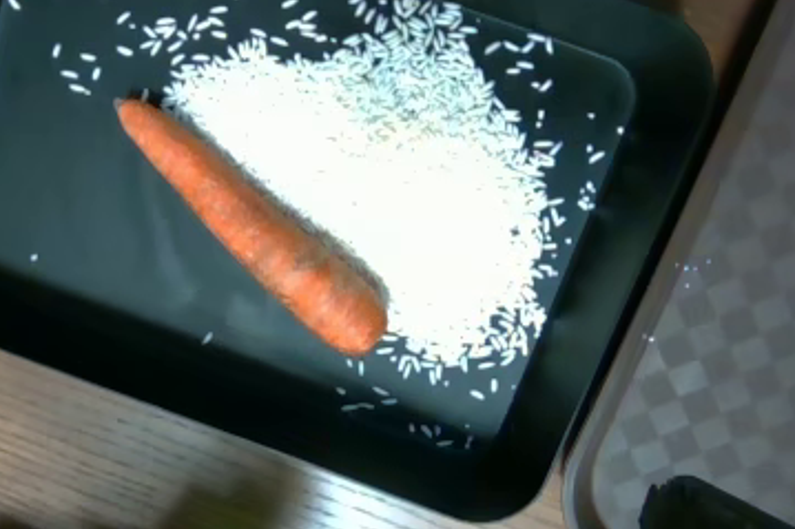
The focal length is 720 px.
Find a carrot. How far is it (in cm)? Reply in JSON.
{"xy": [322, 288], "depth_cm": 26.7}
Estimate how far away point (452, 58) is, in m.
0.273
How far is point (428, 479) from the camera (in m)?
0.281
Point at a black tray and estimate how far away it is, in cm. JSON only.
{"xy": [7, 249], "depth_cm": 30.3}
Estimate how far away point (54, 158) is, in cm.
29.5
